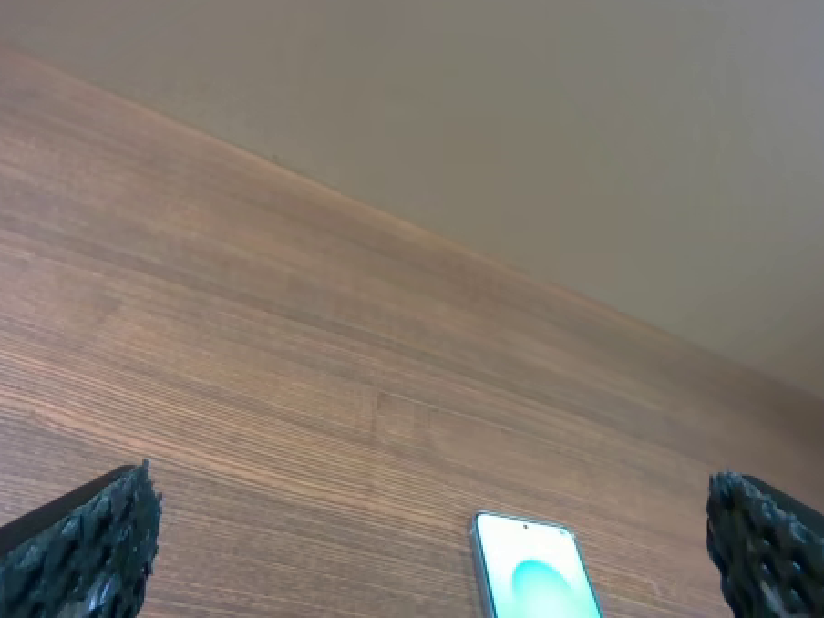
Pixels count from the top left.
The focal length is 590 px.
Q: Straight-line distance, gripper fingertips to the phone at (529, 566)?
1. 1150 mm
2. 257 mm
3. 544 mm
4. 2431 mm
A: 2
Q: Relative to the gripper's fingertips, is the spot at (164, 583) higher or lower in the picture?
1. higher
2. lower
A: 2
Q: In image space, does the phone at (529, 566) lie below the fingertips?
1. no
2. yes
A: 2
